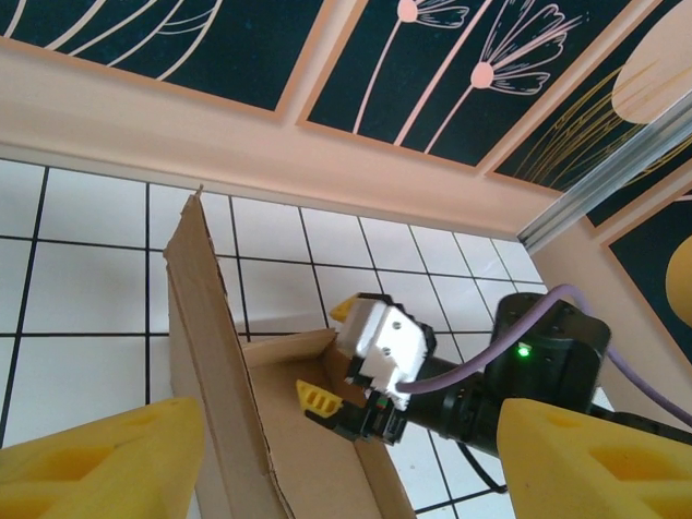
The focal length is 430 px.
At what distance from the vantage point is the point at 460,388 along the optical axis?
317 millimetres

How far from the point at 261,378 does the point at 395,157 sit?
374 mm

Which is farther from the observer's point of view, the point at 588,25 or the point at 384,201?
the point at 384,201

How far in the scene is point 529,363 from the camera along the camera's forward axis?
0.271 meters

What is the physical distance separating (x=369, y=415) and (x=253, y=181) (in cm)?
37.7

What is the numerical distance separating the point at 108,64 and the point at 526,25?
1.531 ft

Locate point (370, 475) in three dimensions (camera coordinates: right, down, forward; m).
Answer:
(0.024, 0.213, 0.421)

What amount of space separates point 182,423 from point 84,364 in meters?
0.349

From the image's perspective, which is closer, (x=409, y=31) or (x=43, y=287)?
(x=43, y=287)

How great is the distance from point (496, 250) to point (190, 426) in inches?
30.91

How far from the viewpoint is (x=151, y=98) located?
46.6 cm

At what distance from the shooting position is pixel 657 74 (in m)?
0.631

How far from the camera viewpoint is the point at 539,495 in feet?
0.250

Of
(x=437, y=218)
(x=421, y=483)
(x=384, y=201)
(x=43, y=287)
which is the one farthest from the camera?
(x=437, y=218)

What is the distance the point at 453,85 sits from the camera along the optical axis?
0.555 metres

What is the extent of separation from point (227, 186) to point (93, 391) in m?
0.301

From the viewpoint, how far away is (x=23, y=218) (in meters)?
0.414

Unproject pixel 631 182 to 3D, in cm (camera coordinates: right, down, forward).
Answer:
(51.3, -13.8, 77.2)

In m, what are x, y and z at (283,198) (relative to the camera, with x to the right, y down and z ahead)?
(-0.088, -0.085, 0.607)

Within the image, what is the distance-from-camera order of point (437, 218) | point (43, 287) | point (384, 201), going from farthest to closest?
point (437, 218) → point (384, 201) → point (43, 287)

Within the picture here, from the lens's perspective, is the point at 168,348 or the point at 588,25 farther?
the point at 588,25

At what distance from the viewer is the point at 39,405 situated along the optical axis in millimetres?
335

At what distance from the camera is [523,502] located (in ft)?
0.272
